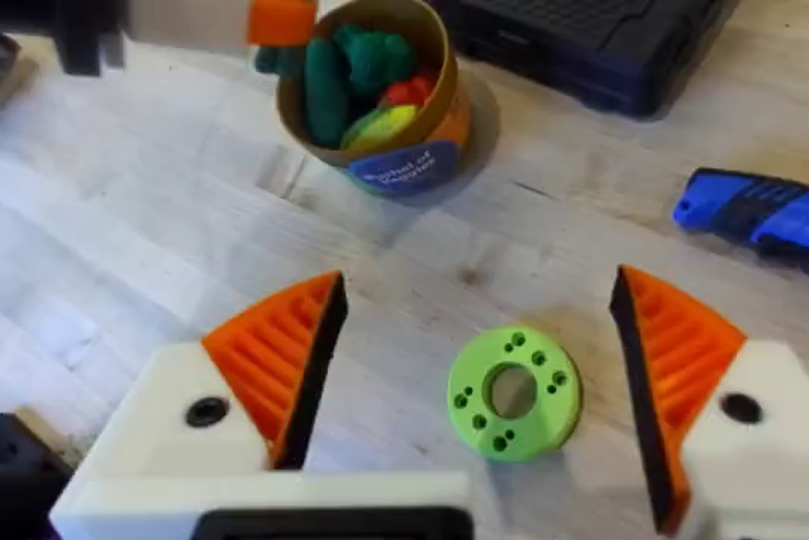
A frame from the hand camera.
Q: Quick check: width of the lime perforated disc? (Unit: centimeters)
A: Around 8.9 cm.
